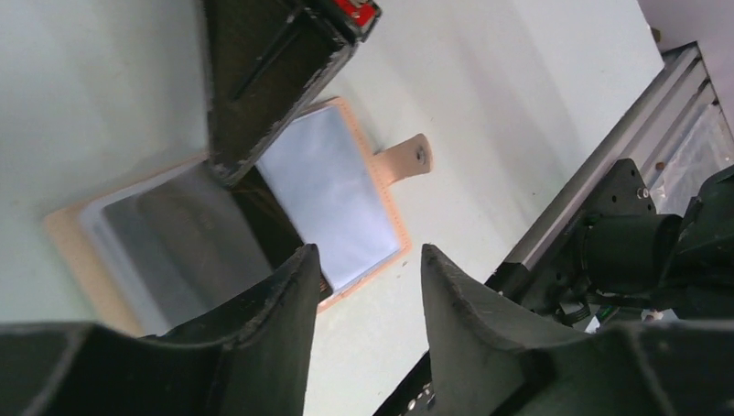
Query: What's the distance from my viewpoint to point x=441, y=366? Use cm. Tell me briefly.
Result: Point x=441, y=366 is at a depth of 10.7 cm.
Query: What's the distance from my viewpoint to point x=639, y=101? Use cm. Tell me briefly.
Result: Point x=639, y=101 is at a depth of 39.6 cm.
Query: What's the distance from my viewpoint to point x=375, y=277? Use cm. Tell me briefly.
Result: Point x=375, y=277 is at a depth of 24.1 cm.
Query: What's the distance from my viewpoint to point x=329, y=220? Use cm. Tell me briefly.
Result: Point x=329, y=220 is at a depth of 21.8 cm.
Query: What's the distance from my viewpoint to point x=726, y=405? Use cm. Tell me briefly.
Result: Point x=726, y=405 is at a depth of 2.9 cm.
